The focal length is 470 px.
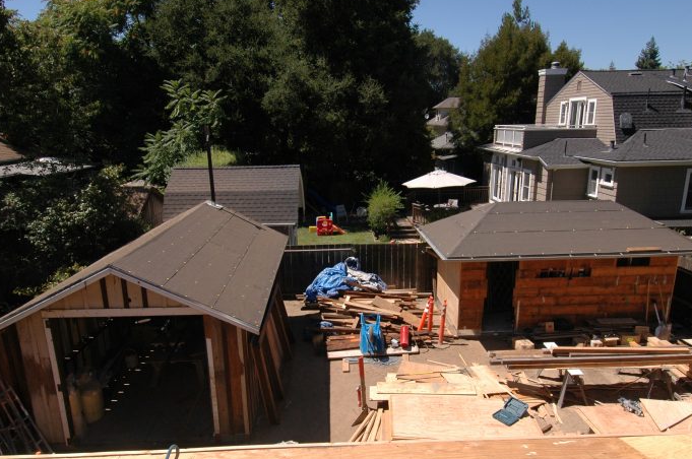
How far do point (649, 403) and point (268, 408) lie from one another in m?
7.35

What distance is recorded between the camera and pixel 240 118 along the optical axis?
28786 millimetres

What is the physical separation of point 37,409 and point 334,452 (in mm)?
8795

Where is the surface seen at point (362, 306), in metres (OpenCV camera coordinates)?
(0.48, 2.27, 13.88)

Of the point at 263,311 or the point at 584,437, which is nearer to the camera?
the point at 584,437

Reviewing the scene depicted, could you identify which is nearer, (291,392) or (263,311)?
(263,311)

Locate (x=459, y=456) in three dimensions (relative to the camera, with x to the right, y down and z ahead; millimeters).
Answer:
(405, 808, 1672)

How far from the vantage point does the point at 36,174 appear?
15757 mm

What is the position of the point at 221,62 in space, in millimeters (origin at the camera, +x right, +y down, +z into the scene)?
(-7352, -9827, 27639)

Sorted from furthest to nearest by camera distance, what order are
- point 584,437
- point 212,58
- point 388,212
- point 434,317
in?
point 212,58 > point 388,212 > point 434,317 > point 584,437

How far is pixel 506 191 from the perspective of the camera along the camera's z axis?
91.7 feet

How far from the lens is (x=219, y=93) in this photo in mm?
29008

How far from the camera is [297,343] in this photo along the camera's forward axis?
509 inches

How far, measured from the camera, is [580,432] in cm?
853

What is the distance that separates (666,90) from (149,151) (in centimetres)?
2730

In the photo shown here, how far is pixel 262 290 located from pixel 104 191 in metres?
9.04

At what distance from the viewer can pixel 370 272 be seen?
16.3m

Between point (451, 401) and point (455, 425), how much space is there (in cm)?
79

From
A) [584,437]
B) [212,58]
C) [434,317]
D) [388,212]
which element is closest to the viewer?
[584,437]

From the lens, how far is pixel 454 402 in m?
9.08

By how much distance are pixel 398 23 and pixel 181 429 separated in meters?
26.3

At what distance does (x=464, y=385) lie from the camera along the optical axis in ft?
31.8

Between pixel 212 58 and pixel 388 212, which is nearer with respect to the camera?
pixel 388 212
